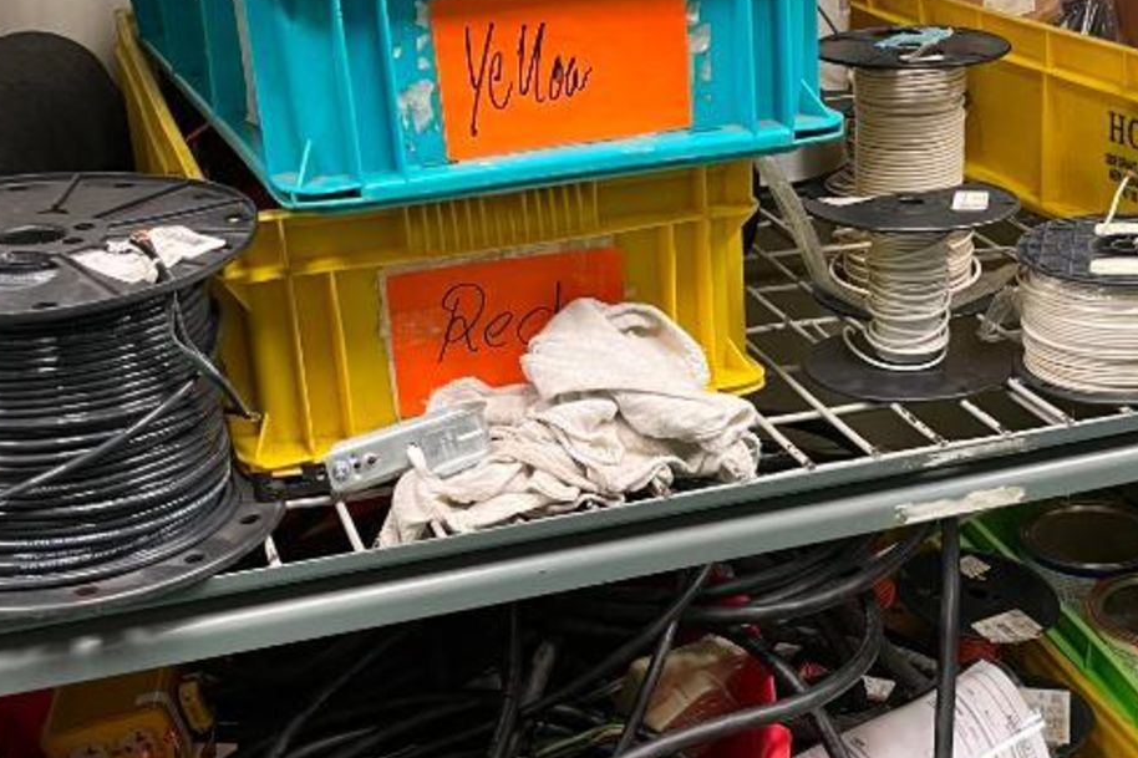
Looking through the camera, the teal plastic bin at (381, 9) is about 1.4 meters away.
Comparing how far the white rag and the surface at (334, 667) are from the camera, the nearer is the white rag.
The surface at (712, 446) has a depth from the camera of 1.5 meters.
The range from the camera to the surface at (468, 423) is 1.5 meters.
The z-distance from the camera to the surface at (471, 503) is 1.5 meters.
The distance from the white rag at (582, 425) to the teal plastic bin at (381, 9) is 0.3 meters.
